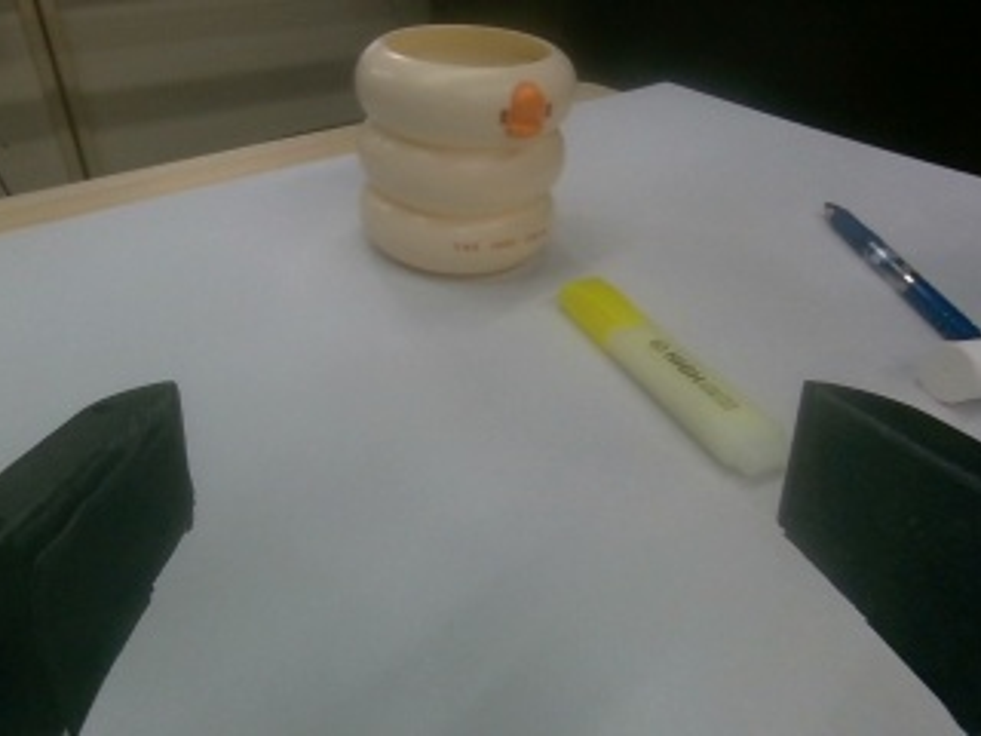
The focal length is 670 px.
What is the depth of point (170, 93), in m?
1.43
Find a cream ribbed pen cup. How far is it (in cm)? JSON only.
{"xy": [464, 87], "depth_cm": 27.6}
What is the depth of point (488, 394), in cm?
26.8
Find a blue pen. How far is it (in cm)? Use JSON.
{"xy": [930, 302], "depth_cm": 31.6}
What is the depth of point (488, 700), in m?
0.17
